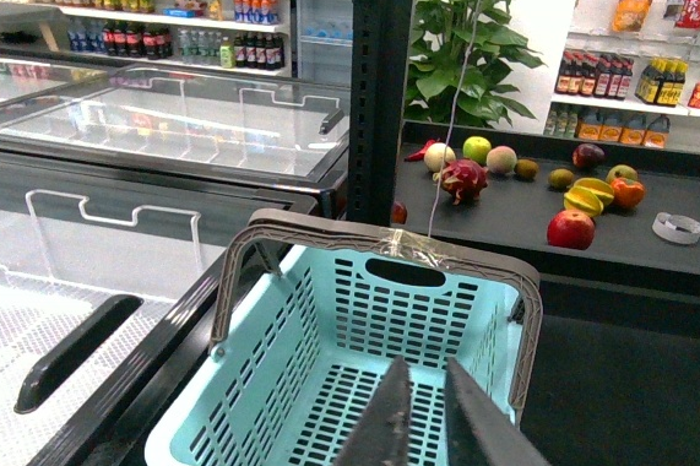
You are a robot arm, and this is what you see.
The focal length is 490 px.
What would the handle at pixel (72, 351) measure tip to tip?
15.8 centimetres
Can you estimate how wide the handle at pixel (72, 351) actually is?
2.9 centimetres
